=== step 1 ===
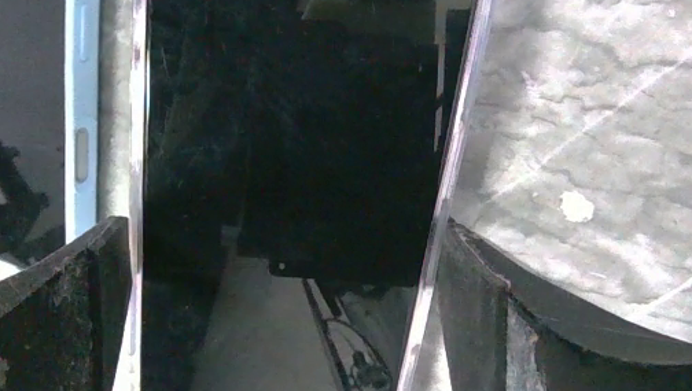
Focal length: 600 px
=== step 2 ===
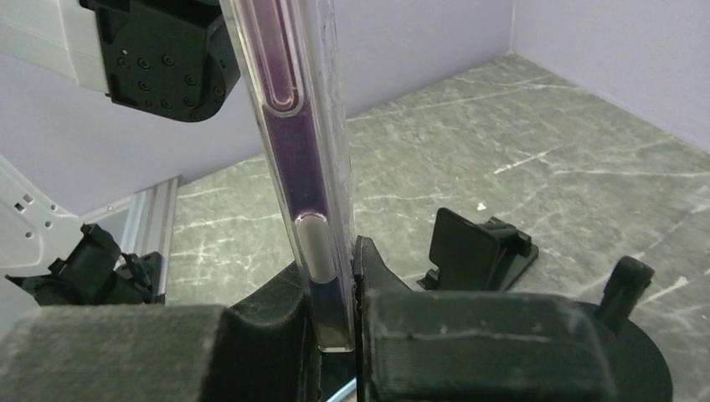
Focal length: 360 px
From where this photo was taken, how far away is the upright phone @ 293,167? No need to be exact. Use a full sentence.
By my estimate, the upright phone @ 293,167 is 0.07m from the camera.
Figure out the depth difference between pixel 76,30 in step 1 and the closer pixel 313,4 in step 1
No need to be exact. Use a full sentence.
The camera's distance to pixel 76,30 in step 1 is greater than its distance to pixel 313,4 in step 1 by 0.06m.
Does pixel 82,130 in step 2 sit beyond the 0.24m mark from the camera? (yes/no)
yes
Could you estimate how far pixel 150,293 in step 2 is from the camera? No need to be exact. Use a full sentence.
Pixel 150,293 in step 2 has a depth from the camera of 0.48m.
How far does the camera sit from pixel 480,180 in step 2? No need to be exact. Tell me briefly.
Measured from the camera, pixel 480,180 in step 2 is 0.50m away.
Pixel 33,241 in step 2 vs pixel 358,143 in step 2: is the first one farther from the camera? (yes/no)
no
